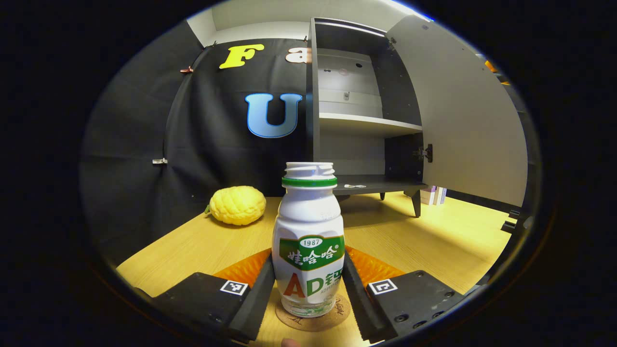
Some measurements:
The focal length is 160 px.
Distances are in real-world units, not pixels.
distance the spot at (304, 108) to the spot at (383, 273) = 84.1 centimeters
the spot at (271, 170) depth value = 75.0 centimeters
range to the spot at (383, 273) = 7.7 centimeters
